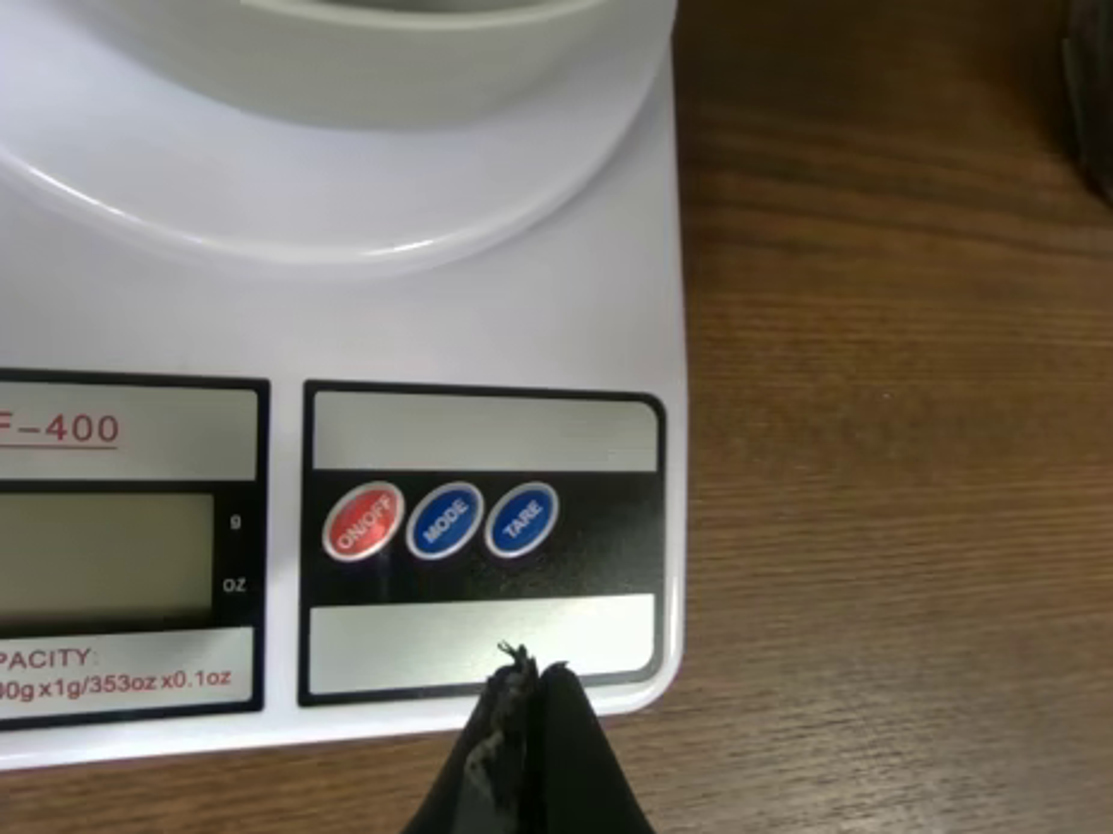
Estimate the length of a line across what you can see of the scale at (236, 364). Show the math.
Physical span ≈ 10.4 cm
Edges: (233, 106), (233, 748)
Span in the image = 748 − 106 = 642 px
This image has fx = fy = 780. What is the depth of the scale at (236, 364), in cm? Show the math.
Depth = focal length × physical span ÷ span in the image = 780 × 10.4 ÷ 642 = 12.6 cm
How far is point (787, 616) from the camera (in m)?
0.181
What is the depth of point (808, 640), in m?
0.182
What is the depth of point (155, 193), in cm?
12.0
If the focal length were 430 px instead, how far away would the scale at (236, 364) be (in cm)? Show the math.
Depth = focal length × physical span ÷ span in the image = 430 × 10.4 ÷ 642 = 7.0 cm
